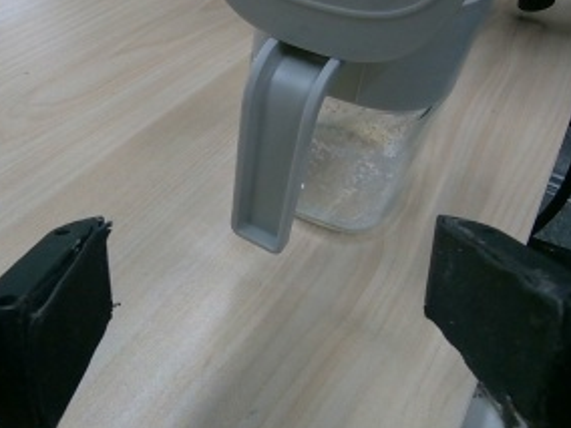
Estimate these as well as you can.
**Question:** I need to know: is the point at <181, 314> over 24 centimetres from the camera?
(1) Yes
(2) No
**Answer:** (2)

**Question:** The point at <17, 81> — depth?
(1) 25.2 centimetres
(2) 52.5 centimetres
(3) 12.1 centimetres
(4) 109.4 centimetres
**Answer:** (1)

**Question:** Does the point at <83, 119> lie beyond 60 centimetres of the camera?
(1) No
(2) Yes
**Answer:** (1)

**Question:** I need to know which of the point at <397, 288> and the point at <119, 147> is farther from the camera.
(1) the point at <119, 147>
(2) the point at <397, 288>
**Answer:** (1)

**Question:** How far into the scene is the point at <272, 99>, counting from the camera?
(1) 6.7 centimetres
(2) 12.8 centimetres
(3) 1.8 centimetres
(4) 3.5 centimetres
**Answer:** (2)

